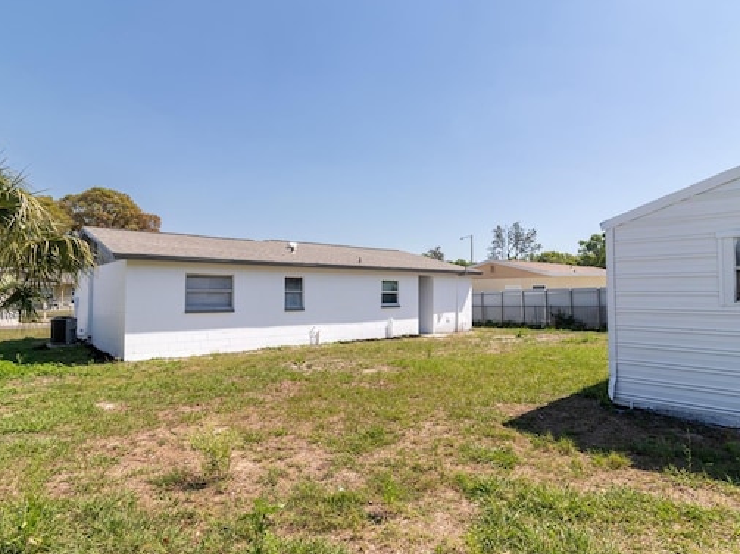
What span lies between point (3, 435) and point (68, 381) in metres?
3.29

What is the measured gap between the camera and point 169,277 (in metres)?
10.5

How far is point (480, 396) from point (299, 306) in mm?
7682

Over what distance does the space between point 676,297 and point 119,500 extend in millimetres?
7035

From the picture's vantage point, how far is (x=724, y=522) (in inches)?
119

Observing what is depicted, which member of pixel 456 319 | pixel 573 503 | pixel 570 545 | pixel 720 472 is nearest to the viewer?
pixel 570 545

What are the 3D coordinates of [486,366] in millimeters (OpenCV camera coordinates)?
(2593, 1999, 9065)

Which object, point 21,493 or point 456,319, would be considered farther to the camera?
point 456,319

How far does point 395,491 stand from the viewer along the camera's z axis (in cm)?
346

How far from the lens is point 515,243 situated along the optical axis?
76.7m

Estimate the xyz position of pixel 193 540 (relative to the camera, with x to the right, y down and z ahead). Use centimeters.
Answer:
(-120, 179, 277)

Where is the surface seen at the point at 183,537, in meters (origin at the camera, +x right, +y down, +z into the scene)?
(-1.29, 1.79, 2.80)

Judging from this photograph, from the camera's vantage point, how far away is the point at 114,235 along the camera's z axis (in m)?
11.6

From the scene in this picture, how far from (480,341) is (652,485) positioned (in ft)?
33.3

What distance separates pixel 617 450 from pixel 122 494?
491cm

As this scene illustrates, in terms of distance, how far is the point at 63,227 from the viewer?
8115mm

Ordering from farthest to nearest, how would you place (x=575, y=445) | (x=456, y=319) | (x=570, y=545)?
(x=456, y=319) > (x=575, y=445) > (x=570, y=545)

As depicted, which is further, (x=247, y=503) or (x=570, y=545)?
(x=247, y=503)

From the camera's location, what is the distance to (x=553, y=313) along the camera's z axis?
1854 centimetres

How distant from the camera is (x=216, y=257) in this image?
36.0ft

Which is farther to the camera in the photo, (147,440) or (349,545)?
(147,440)

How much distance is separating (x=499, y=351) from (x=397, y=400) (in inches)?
226

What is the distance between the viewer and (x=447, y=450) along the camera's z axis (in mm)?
4459
